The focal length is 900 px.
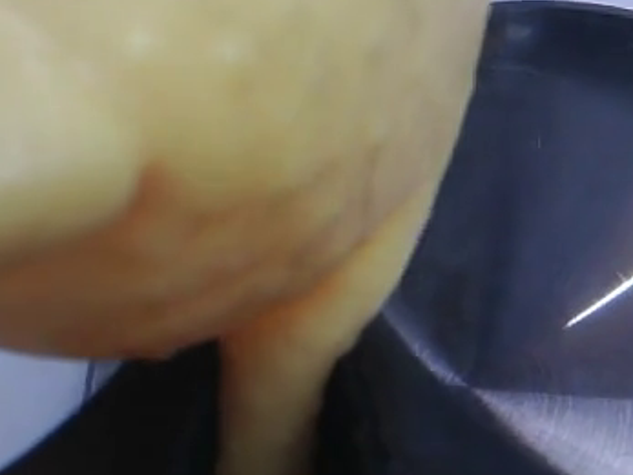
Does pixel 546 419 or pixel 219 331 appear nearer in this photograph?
pixel 219 331

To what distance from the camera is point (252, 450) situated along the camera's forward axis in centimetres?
10.2

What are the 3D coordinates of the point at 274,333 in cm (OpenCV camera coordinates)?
(-0.4, 1.0, 9.4)

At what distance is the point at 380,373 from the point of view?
0.306 feet

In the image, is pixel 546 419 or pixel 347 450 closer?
pixel 347 450

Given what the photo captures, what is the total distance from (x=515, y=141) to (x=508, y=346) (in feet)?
0.23

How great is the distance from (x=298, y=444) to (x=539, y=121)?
0.23 meters

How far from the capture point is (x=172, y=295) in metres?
0.07

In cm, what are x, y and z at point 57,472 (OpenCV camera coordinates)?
(-2.0, 1.8, 7.2)

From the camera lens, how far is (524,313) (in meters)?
0.29

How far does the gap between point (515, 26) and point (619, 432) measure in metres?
0.14

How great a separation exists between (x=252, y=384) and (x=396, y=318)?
8.40 inches

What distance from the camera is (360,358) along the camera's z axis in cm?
9.7

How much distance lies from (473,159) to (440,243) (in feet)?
0.11

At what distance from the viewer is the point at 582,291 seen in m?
0.29

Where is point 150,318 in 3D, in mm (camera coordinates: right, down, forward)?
(-14, 7, 77)

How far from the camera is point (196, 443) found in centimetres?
8.7

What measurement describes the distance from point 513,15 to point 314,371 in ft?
0.84

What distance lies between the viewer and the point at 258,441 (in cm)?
10.2

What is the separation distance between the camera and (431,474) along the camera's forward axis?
0.07m
